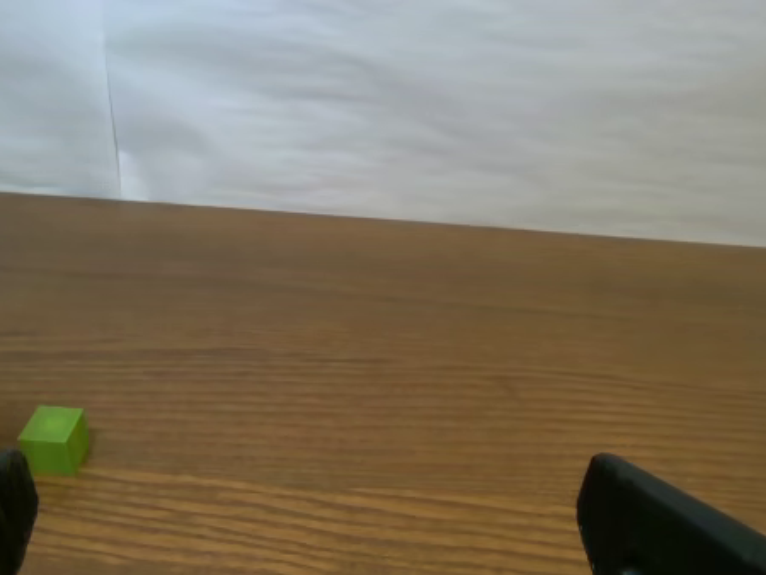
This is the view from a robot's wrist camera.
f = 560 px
the green cube width (real) - 35 millimetres
distance camera to the green cube - 305 millimetres
